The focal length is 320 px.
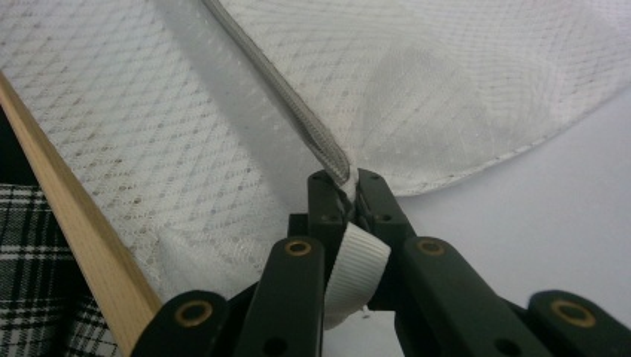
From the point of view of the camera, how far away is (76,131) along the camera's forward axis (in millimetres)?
136

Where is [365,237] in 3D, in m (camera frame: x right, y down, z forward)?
(0.012, 0.014, 0.074)

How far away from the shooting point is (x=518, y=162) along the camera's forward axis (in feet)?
0.543

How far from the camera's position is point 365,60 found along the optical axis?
0.536ft

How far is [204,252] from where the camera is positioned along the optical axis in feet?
0.341

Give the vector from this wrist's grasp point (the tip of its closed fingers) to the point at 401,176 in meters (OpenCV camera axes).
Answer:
(0.031, -0.007, 0.037)

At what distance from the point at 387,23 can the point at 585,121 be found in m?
0.125

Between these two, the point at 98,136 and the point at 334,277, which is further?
the point at 98,136

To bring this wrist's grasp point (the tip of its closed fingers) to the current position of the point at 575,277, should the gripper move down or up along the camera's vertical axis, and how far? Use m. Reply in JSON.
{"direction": "down", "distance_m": 0.039}

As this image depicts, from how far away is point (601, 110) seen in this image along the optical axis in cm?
18.6

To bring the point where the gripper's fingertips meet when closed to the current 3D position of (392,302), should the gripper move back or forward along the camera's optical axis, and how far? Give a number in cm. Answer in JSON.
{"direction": "back", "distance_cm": 3.5}

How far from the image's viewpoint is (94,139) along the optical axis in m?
0.136

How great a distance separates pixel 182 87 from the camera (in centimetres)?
13.9

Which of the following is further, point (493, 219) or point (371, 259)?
point (493, 219)

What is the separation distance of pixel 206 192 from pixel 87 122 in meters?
0.068

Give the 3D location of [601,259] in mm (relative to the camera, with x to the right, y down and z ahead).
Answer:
(135, 38, 151)

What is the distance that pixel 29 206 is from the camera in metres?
0.175

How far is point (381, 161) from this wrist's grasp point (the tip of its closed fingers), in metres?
0.045

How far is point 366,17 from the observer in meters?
0.185

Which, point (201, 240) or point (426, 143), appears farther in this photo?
point (426, 143)

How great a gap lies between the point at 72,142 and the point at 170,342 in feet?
0.405

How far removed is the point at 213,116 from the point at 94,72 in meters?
0.063

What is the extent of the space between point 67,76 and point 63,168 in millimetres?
44

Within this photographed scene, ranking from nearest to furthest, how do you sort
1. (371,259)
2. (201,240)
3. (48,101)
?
1. (371,259)
2. (201,240)
3. (48,101)

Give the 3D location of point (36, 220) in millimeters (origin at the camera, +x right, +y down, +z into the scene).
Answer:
(-151, 23, 174)

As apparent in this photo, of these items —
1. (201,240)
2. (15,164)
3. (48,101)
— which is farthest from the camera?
(15,164)

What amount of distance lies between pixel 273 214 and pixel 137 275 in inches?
1.97
